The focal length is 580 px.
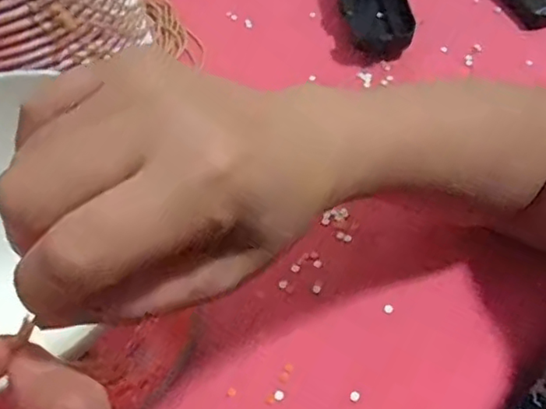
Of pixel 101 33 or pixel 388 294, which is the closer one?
pixel 388 294

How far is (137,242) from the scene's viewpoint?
14.4cm

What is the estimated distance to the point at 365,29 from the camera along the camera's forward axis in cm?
48.6

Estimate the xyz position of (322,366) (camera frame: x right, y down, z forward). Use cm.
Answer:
(2.9, 9.4, 33.9)

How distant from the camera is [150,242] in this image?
146 mm

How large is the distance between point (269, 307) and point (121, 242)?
0.229 m

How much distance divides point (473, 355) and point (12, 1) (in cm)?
34.3

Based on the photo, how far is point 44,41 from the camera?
1.261 ft

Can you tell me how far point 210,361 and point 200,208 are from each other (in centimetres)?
21.8

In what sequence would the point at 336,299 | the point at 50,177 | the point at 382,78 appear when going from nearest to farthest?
1. the point at 50,177
2. the point at 336,299
3. the point at 382,78

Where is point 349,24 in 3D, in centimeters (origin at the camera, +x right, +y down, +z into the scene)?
(6.5, -15.2, 48.9)

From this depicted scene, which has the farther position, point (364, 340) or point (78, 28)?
point (78, 28)

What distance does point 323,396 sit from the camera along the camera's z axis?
12.94 inches

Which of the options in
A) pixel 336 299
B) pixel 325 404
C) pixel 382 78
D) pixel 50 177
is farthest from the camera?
pixel 382 78

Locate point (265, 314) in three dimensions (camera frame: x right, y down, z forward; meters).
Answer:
(-0.004, 0.068, 0.360)

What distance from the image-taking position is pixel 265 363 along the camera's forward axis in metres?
0.342

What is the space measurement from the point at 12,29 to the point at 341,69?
0.788 ft

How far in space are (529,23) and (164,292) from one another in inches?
17.12

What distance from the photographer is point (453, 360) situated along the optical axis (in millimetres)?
335

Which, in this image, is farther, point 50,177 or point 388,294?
point 388,294

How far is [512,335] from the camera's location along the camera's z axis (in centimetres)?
33.3

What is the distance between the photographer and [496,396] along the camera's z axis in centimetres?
32.3

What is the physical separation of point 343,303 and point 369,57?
0.215m
